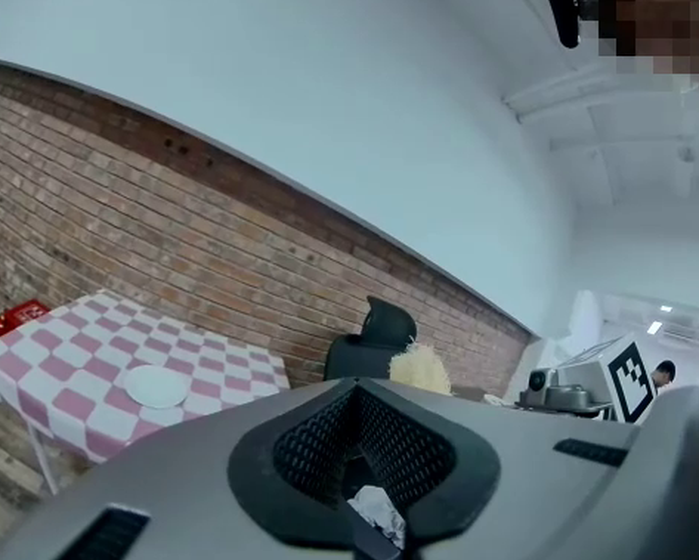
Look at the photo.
[request] At what distance from the camera does the spot at pixel (297, 429) appear? A rough figure will do.
[reply] That's 72 millimetres.
[request] At what distance from the camera does the spot at pixel (194, 142) appear? A rough figure will do.
[reply] That's 679 millimetres.
[request] At what distance from the camera does the spot at pixel (389, 251) appear? A rough figure will do.
[reply] That's 1106 millimetres.
[request] At what distance from the camera does the spot at pixel (402, 257) appear? A rough figure will do.
[reply] That's 1143 millimetres.
